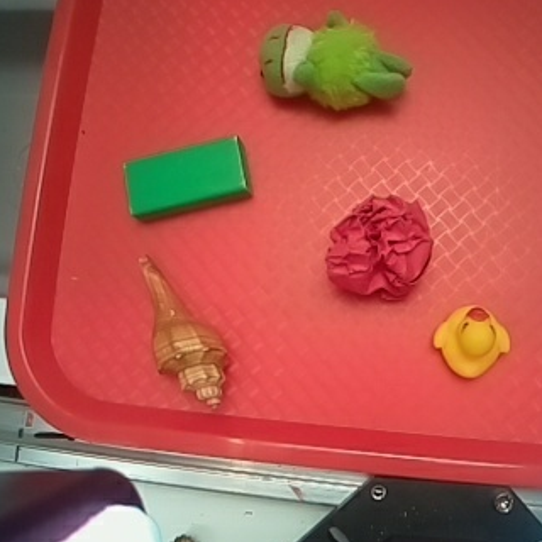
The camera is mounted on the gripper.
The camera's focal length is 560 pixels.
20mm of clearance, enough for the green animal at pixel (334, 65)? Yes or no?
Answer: No.
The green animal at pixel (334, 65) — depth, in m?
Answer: 0.277m.
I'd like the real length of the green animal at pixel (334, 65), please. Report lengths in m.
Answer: 0.063m.
